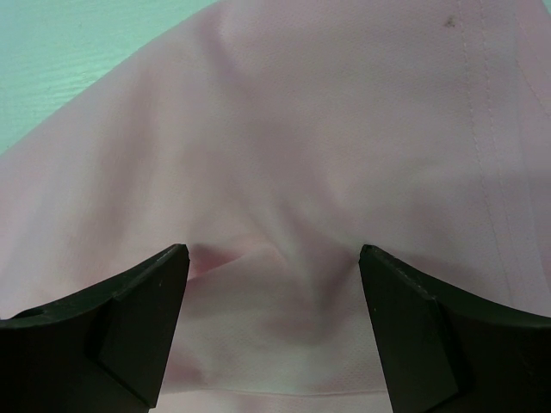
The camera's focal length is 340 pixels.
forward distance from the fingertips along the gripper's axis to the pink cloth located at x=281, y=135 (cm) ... 3.7
